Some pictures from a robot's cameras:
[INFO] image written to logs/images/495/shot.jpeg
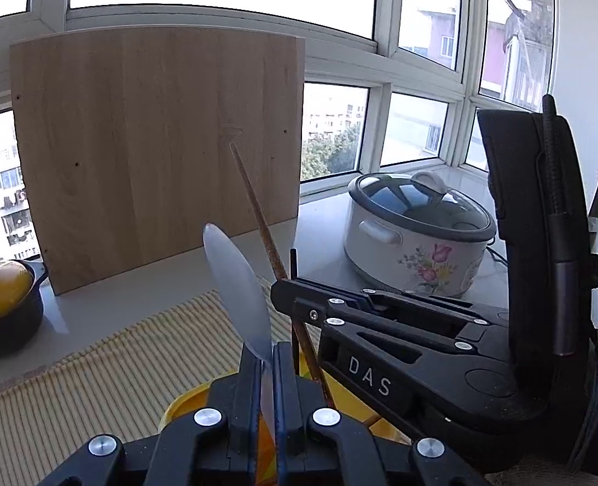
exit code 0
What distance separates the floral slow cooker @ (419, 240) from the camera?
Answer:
48.0 centimetres
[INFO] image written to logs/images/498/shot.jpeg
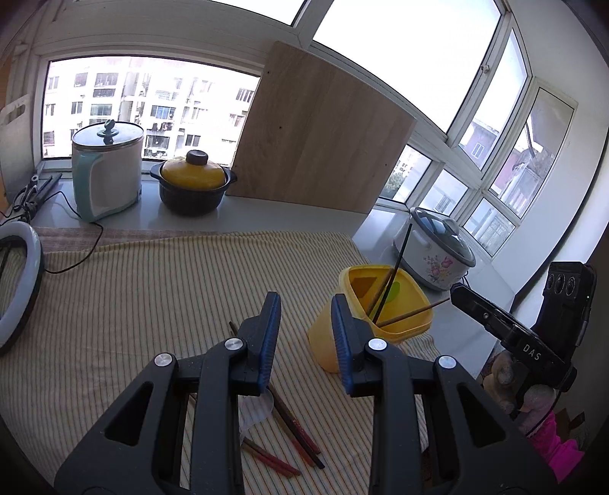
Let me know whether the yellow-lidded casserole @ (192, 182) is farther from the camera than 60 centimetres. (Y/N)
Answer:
N
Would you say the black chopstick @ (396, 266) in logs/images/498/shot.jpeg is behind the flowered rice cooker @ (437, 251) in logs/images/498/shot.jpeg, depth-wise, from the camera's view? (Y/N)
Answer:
N
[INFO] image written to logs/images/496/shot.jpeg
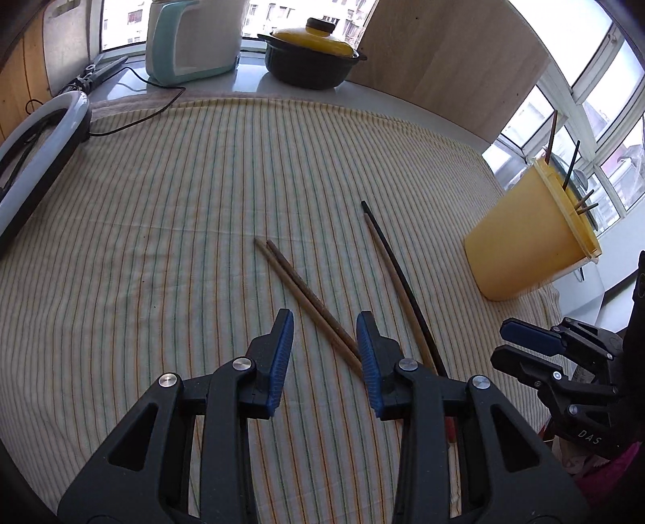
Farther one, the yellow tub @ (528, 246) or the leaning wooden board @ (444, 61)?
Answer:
the leaning wooden board
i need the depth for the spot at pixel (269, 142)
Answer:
24.1 centimetres
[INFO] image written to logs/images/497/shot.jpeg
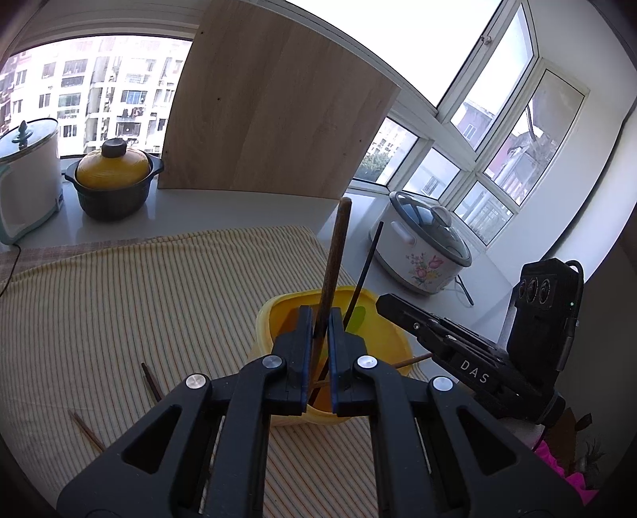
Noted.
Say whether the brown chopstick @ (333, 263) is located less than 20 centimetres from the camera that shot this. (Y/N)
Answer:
Y
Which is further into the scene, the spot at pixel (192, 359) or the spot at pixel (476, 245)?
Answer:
the spot at pixel (476, 245)
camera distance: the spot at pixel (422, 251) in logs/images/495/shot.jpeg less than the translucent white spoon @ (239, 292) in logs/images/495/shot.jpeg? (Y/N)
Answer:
N
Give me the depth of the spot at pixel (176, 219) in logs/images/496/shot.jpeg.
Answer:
16.6 centimetres
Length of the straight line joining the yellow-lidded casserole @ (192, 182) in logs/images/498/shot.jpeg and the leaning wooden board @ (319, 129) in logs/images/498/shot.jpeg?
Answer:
36.1 centimetres
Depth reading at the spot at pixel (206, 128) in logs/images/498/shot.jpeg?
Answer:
54.5 centimetres
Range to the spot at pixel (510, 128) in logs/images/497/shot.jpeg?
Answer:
121.5 centimetres
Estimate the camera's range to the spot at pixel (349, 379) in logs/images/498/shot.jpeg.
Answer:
6.7 centimetres
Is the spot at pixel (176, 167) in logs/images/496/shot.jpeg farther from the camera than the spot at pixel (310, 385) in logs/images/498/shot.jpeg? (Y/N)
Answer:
N
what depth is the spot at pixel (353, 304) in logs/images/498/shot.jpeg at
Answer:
25.2 centimetres
